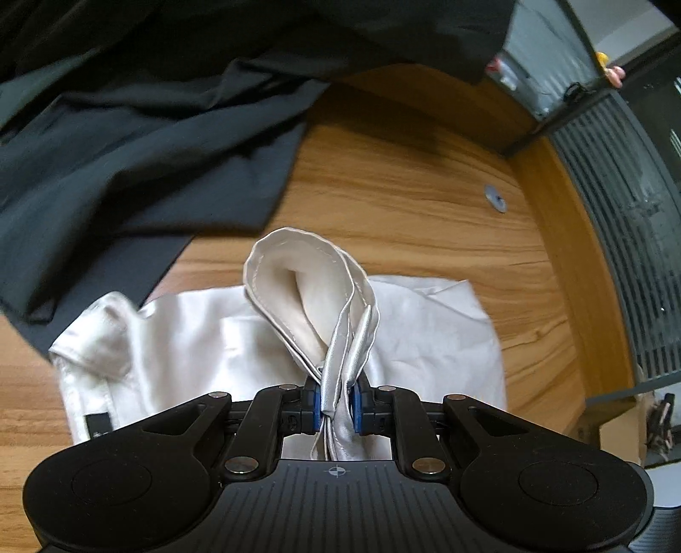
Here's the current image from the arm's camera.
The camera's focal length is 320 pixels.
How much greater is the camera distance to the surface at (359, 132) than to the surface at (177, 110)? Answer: 16.0 cm
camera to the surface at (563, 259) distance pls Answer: 54.1 cm
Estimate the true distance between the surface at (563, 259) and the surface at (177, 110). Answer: 68.9 cm
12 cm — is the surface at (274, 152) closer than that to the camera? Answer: No
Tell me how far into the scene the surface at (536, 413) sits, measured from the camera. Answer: 37.4 cm
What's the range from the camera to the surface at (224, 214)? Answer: 21.1 cm
